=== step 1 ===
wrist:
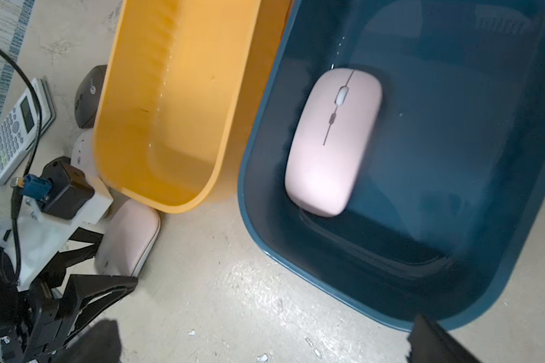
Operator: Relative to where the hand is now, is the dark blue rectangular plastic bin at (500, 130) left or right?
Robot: right
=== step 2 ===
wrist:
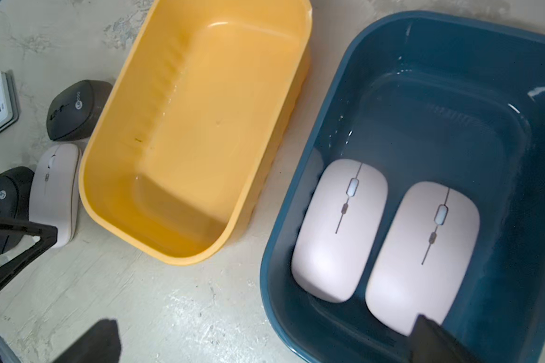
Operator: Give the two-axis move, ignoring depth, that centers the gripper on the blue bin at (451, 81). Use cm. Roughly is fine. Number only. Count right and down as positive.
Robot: 16, -3
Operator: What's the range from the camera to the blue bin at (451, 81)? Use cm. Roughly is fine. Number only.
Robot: 28
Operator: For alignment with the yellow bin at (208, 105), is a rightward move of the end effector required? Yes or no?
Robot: no
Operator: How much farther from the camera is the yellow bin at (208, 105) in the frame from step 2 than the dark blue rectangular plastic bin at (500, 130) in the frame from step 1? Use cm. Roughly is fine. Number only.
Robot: 13
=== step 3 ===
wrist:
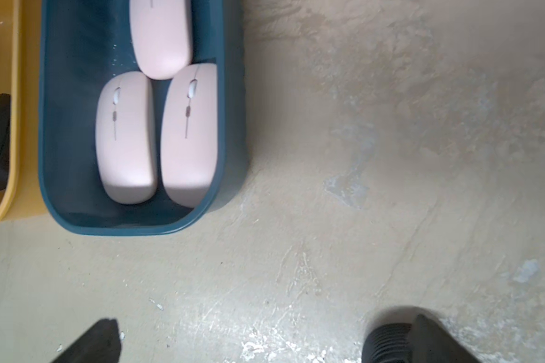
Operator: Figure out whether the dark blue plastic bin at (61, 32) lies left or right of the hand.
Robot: left
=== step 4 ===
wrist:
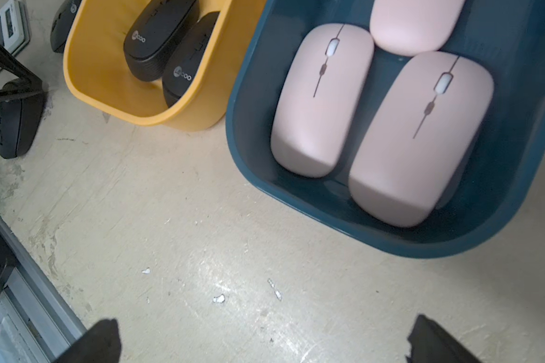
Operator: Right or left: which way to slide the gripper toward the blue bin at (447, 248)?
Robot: right
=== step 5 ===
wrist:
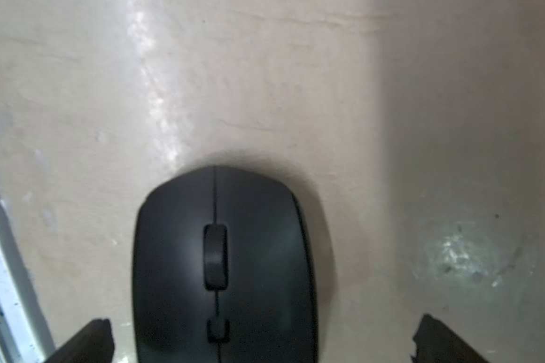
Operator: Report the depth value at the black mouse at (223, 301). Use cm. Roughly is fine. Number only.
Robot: 10
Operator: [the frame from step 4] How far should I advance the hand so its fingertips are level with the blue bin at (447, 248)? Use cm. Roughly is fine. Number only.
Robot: 5
